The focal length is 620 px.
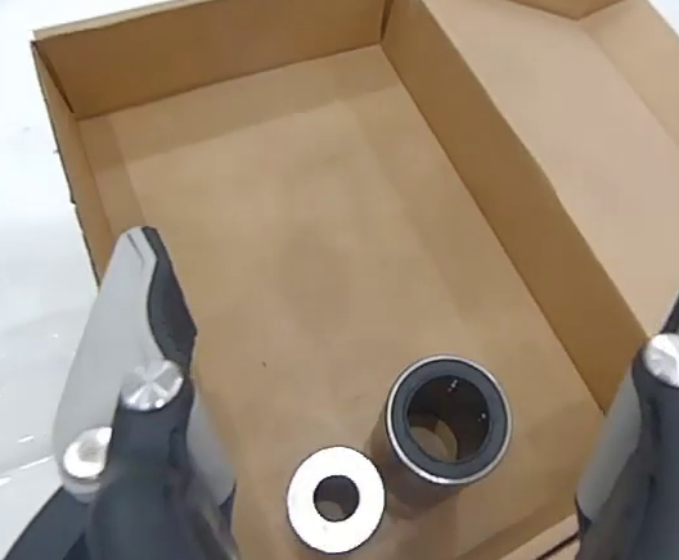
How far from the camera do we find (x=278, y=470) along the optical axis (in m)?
0.31

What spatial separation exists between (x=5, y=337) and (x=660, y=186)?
0.38 metres

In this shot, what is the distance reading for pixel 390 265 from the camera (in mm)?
355

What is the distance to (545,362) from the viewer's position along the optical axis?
33.4 centimetres

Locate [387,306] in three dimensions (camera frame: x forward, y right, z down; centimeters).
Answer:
(34.5, 2.4, 1.5)

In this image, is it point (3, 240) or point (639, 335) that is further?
point (3, 240)

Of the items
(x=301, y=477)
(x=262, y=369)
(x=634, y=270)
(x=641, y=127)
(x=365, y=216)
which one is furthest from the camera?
(x=641, y=127)

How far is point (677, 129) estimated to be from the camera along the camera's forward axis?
0.43 metres

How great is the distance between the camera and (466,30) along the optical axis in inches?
14.26

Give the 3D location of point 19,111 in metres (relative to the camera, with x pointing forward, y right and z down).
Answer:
(0.393, -0.195, -0.103)

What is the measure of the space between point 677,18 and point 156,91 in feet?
4.76

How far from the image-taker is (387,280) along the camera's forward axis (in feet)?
1.15

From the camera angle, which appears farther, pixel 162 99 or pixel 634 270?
pixel 162 99

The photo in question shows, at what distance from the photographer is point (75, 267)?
1.156ft

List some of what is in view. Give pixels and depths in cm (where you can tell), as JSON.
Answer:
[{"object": "silver washer", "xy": [333, 500], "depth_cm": 27.1}, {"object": "black ring", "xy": [449, 418]}]

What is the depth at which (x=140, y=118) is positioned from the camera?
0.39m

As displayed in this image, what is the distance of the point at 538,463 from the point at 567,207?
0.13 m

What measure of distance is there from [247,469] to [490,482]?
11.7 centimetres
